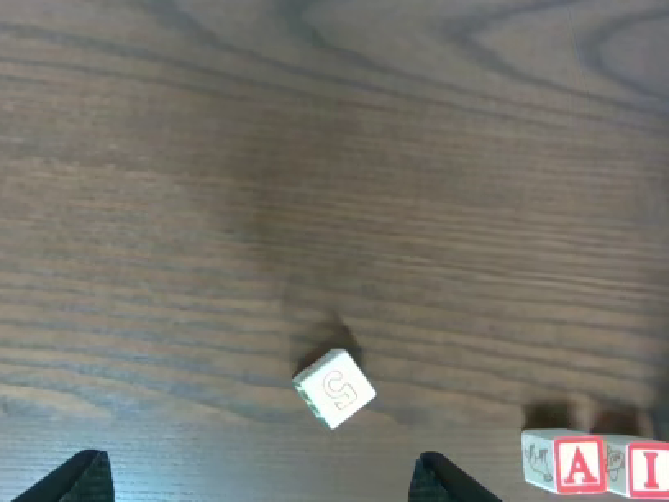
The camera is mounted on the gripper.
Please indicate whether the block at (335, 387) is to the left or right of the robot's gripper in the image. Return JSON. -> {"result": "right"}
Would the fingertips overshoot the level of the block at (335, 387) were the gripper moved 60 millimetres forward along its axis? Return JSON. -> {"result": false}
